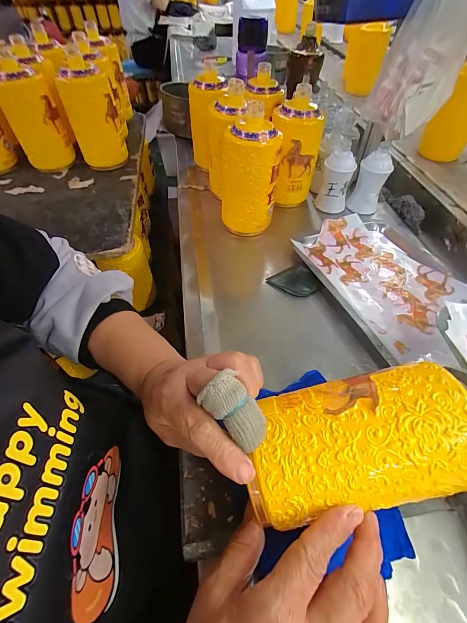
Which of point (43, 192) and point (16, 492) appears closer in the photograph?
point (16, 492)

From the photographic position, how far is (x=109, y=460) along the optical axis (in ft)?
0.918

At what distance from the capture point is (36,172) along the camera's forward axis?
617 millimetres

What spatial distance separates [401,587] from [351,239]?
1.487 ft

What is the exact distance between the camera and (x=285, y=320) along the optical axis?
31.86 inches

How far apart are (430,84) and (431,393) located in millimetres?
506

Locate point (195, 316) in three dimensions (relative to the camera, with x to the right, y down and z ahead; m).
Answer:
(-0.074, 0.010, 0.590)

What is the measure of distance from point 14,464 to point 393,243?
0.570 metres

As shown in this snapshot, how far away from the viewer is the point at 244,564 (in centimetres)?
19.1

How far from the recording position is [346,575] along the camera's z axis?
16.8cm

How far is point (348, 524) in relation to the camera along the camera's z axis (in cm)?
18.5

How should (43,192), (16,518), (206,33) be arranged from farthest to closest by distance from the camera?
(206,33), (43,192), (16,518)

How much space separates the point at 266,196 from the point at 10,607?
19.46 inches

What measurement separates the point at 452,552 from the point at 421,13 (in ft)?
2.044

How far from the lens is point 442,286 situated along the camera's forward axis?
46.3 cm

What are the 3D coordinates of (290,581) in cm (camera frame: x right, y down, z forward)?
(3.0, 14.5, 16.3)

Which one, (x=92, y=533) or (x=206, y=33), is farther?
(x=206, y=33)

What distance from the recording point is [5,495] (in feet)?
0.576

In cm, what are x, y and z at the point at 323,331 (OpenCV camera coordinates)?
(23.3, 5.1, 77.9)

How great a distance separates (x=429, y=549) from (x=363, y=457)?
0.527 feet

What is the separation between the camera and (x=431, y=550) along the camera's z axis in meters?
0.260

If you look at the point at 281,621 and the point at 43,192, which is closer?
the point at 281,621

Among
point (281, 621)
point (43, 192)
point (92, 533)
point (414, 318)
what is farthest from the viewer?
point (43, 192)
